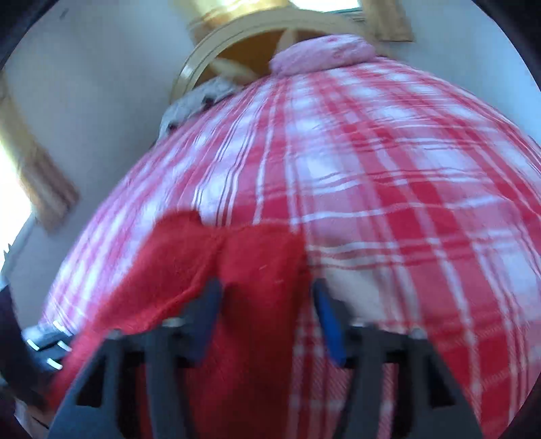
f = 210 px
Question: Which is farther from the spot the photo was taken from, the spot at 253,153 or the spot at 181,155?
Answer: The spot at 181,155.

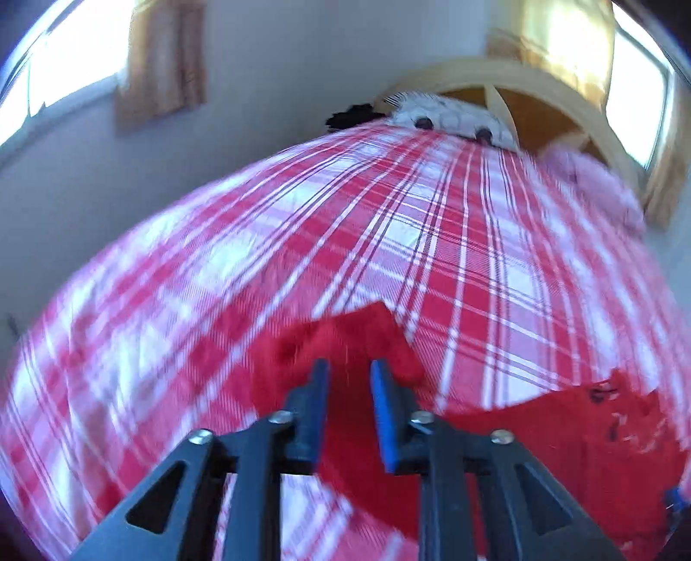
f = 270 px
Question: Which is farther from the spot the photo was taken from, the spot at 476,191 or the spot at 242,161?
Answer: The spot at 242,161.

